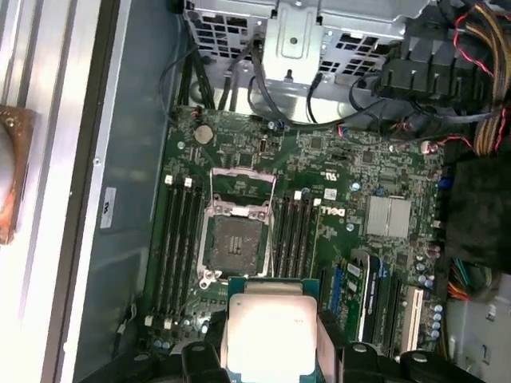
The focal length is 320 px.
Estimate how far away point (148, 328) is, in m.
0.337
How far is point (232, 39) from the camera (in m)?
0.315
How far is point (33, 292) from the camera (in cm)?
35.8
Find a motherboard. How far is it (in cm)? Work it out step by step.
Pixel: (261, 199)
Edges: (154, 227), (432, 236)
Size in the image = sqrt((432 - 154)^2 + (236 - 227)^2) = 278 px
Physical size ≈ 30.4 cm
Depth = focal length * physical size / size in the image = 320 * 30.4 / 278 = 35.0 cm
